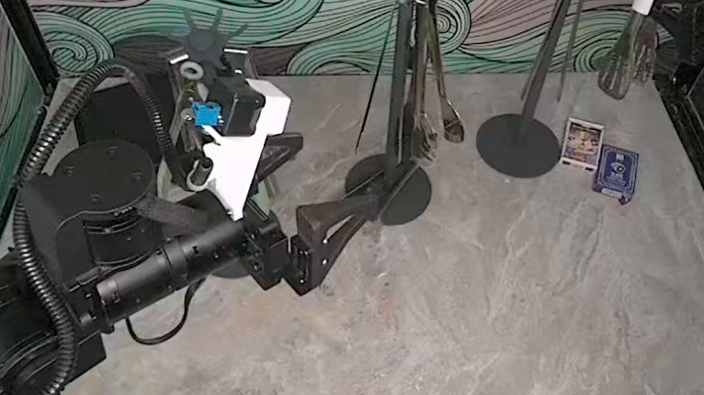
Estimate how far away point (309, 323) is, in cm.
93.2
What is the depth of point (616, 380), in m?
0.884
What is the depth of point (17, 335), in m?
0.383
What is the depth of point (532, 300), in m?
0.953
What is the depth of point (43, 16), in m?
1.173
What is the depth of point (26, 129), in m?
1.201
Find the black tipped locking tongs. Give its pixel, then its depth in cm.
(425, 11), 75.3 cm
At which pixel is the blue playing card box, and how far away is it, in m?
(616, 173), 1.077 m
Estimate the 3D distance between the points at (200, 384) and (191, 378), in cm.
1.5
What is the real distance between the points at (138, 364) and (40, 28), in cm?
63.7
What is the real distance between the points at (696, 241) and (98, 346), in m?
0.920
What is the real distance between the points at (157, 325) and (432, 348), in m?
0.382
